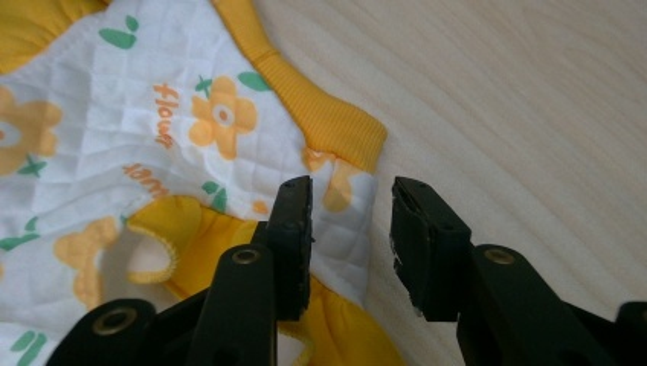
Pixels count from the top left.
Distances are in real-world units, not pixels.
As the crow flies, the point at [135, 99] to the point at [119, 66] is 0.5 inches.
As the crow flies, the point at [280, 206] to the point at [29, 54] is 4.3 inches.
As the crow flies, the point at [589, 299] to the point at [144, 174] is 6.5 inches.
